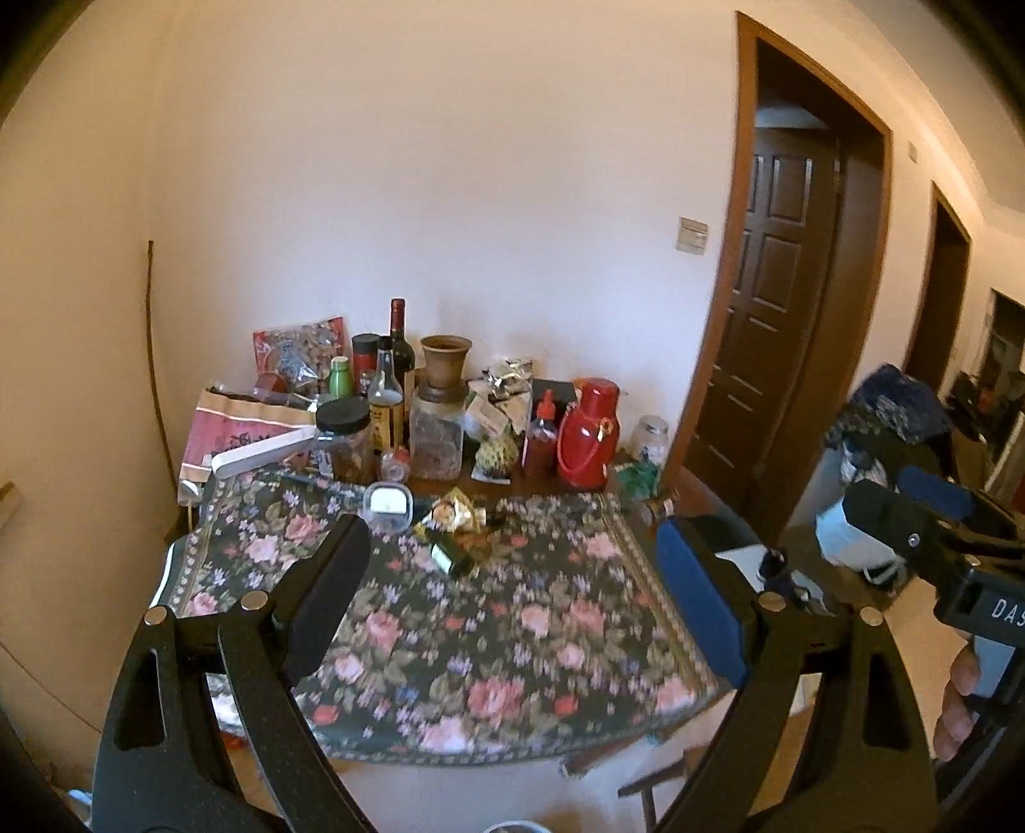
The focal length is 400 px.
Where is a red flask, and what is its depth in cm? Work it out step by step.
Location: (589, 432)
Opposite edges: (578, 488), (600, 378)
Size in pixels = sqrt((600 - 578)^2 + (488 - 378)^2) = 112 px
Physical size ≈ 19.3 cm
Distance = focal length * physical size / size in pixels = 400 * 19.3 / 112 = 68.9 cm
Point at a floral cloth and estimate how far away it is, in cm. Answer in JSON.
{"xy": [560, 646], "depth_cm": 41.0}
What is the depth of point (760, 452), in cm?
162.2
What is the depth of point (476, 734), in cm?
30.0
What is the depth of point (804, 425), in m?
1.379
